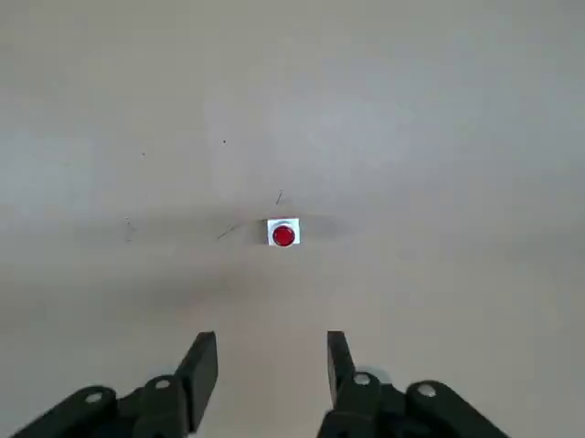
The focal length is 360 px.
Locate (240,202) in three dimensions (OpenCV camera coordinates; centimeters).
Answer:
(-6.8, -2.4, 45.7)

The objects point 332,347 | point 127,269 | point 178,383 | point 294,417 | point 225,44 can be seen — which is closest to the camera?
point 178,383

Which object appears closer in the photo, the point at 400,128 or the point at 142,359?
the point at 400,128

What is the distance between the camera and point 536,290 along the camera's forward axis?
1.586 feet

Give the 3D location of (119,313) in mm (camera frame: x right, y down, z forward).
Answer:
(-233, 125, 471)

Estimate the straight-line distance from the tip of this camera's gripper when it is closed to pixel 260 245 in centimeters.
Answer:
31.2

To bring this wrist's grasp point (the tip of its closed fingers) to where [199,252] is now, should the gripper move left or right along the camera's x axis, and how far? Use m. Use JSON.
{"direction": "left", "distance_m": 0.115}

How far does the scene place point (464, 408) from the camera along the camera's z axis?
9.2 cm

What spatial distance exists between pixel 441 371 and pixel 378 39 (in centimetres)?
45.4

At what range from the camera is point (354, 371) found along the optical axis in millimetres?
110

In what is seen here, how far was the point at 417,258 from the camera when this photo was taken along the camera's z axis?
1.553 ft

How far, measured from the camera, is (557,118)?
0.454m

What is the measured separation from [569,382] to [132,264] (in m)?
0.629

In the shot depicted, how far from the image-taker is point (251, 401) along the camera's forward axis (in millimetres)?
492

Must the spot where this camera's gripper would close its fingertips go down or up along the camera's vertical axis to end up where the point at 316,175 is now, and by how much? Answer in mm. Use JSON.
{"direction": "up", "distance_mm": 112}

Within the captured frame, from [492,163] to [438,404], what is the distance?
0.446m

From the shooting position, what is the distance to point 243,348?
48.2 centimetres

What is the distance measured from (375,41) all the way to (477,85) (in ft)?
0.466

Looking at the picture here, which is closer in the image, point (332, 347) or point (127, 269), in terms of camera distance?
point (332, 347)

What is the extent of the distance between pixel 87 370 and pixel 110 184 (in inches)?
10.09

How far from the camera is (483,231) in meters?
0.471

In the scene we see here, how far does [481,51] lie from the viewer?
0.441 meters

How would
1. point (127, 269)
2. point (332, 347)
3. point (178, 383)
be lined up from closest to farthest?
point (178, 383), point (332, 347), point (127, 269)

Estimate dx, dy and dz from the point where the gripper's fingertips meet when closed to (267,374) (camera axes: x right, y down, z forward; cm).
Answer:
(-2.8, 15.9, 33.2)

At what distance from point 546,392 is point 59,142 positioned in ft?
2.438

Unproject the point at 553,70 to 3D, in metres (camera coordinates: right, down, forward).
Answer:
(0.330, -0.191, 0.446)
